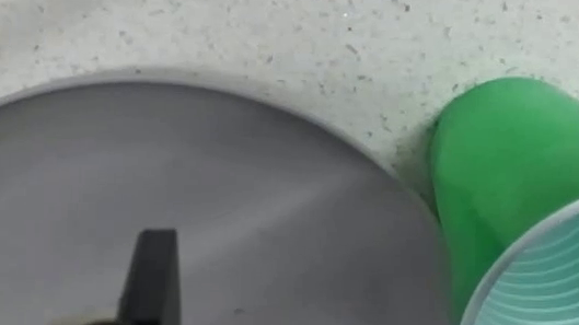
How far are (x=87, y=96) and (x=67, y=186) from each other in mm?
39

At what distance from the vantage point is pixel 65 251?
1.024 feet

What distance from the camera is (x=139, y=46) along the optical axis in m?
0.280

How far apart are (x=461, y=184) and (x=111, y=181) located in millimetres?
132

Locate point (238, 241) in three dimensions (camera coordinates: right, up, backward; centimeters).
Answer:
(-2.1, -3.1, -31.4)

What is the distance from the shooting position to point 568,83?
296mm

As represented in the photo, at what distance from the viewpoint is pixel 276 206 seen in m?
0.308

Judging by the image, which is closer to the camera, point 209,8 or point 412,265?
point 209,8

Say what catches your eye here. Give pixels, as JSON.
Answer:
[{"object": "green cup", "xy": [565, 276]}]

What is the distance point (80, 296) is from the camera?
32.1cm

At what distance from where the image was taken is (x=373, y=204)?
0.309m

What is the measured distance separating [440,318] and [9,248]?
0.579 feet

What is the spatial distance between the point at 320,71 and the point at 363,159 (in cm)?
3.8

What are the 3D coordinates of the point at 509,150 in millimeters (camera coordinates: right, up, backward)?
(63, 3, -233)

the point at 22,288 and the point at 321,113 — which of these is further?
the point at 22,288

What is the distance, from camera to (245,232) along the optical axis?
1.027ft

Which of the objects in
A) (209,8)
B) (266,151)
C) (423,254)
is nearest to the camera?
(209,8)

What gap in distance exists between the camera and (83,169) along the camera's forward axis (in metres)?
0.297
